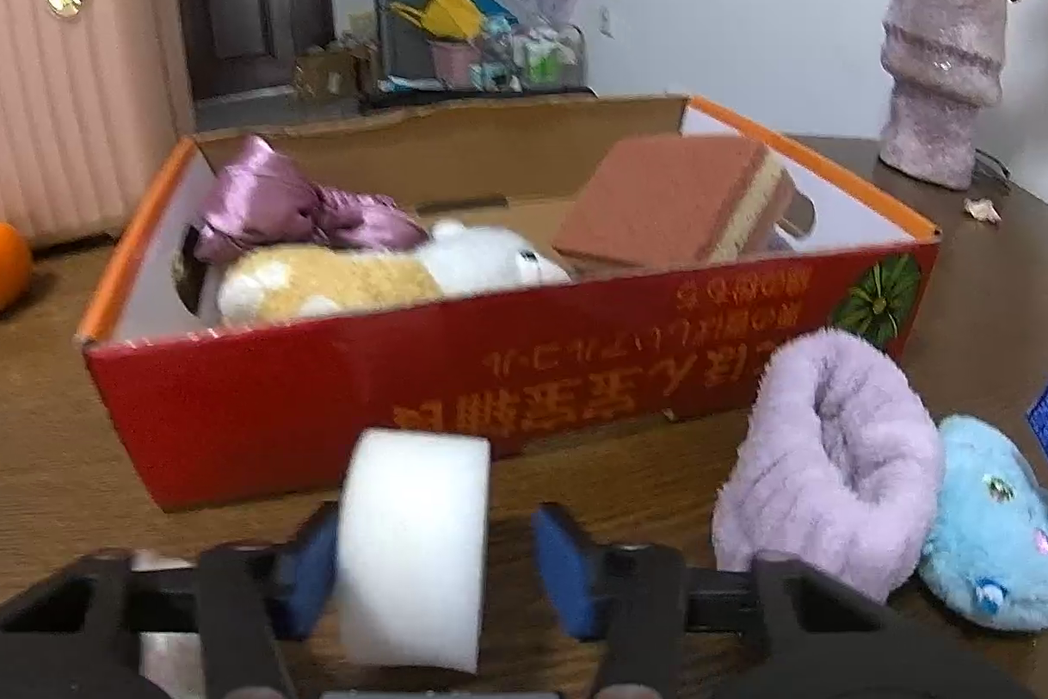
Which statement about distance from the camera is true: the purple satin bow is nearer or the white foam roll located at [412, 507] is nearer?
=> the white foam roll is nearer
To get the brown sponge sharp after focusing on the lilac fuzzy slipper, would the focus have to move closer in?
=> no
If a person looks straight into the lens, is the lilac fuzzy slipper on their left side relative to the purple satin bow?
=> yes
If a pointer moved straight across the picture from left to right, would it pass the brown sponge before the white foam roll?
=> no
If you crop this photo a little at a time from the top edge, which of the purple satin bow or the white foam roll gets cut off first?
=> the purple satin bow
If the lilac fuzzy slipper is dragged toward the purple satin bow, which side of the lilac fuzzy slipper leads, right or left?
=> left
